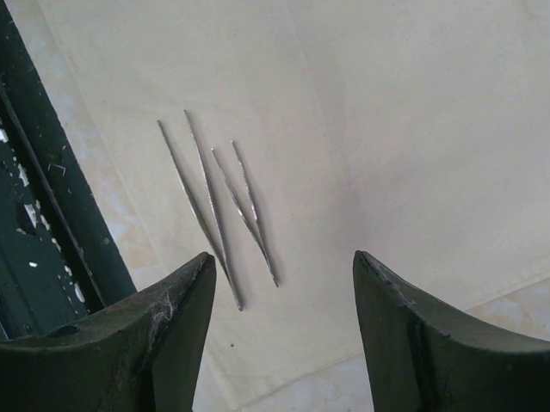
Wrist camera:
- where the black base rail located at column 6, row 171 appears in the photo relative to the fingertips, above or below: above
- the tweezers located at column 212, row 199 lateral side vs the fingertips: left
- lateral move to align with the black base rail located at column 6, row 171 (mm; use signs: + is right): -201
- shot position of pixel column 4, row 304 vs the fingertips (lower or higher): lower
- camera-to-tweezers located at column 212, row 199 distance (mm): 253
